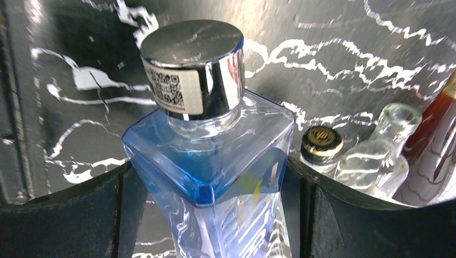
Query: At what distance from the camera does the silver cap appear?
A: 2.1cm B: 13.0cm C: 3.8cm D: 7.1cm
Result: D
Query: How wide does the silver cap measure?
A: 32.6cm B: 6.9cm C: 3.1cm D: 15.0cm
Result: C
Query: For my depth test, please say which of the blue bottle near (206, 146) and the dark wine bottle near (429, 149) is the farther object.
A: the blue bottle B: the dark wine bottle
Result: B
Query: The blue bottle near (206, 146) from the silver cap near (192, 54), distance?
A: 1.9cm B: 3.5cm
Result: B
